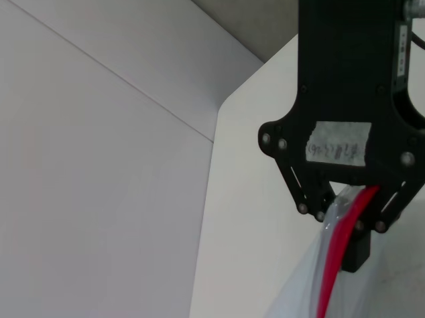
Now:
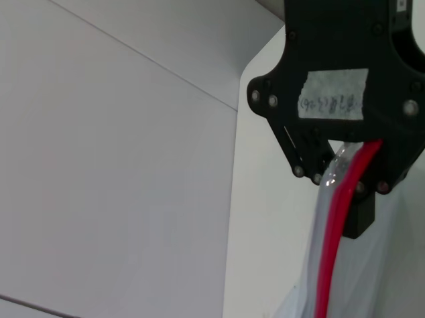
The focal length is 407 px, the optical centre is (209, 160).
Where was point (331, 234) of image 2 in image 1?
[330, 269]
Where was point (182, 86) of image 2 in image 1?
[163, 115]
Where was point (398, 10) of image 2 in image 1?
[398, 75]
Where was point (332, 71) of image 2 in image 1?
[338, 123]
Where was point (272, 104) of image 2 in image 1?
[282, 146]
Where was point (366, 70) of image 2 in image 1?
[369, 124]
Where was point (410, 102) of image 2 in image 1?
[407, 153]
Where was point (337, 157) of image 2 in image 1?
[339, 198]
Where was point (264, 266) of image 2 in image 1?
[242, 296]
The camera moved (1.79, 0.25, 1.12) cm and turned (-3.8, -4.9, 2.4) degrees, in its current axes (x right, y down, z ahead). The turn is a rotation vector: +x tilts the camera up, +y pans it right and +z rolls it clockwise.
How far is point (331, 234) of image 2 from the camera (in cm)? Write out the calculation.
Match in image 1: (330, 269)
Lens distortion: small
Without the rotation = (330, 269) rotated by (3.8, 4.9, -2.4) degrees = (371, 237)
Parallax in x = 371 - 331 = 40 px
Pixels from centre = 371 - 209 = 162 px
Depth = (focal length × move right - pixels from centre × move ahead) / parallax = (407 × 1.79 - 162 × 1.12) / 40 = (728.53 - 181.44) / 40 = 547.09 / 40 = 13.7 cm
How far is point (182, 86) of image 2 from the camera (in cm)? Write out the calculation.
Match in image 1: (163, 115)
Lens distortion: small
Without the rotation = (163, 115) rotated by (3.8, 4.9, -2.4) degrees = (195, 89)
Parallax in x = 195 - 182 = 13 px
Pixels from centre = 195 - 209 = -14 px
Depth = (focal length × move right - pixels from centre × move ahead) / parallax = (407 × 1.79 - (-14) × 1.12) / 13 = (728.53 - (-15.68)) / 13 = 744.21 / 13 = 57.2 cm
